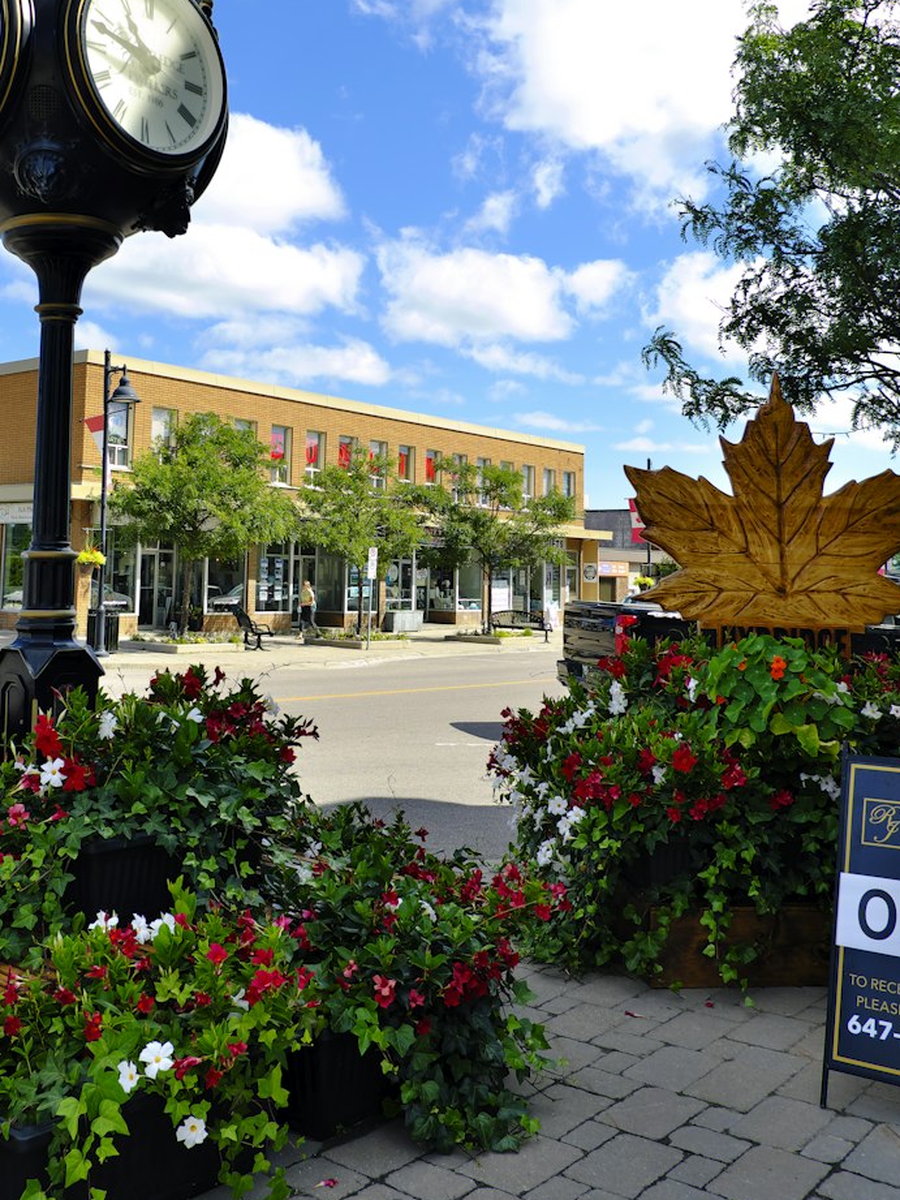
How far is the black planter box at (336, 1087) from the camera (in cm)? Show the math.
Opposite edges: (327, 1031), (327, 1142)
Real size ≈ 30.4 cm
Size in the image = 1142 - 1031 = 111 px
Focal length ≈ 1150 px
Depth = focal length × real size / size in the image = 1150 × 30.4 / 111 = 315.0 cm
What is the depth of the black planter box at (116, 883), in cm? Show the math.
Opposite edges: (72, 872), (177, 872)
Real size ≈ 30.8 cm
Size in the image = 177 - 72 = 105 px
Depth = focal length × real size / size in the image = 1150 × 30.8 / 105 = 337.3 cm
